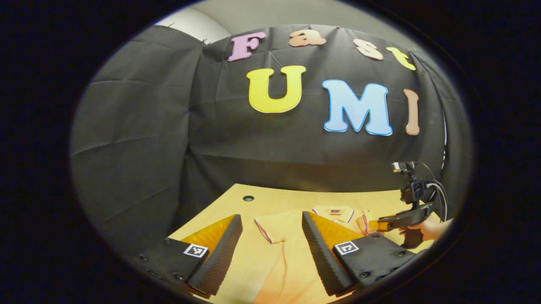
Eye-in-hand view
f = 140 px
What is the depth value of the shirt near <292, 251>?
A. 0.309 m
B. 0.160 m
A.
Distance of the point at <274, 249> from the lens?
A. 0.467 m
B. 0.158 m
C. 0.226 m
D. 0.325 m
D.
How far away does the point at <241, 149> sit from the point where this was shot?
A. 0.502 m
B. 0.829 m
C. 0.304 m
B.
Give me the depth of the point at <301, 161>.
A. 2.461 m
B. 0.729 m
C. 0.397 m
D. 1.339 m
B.
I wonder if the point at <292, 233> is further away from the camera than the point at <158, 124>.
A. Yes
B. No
B.
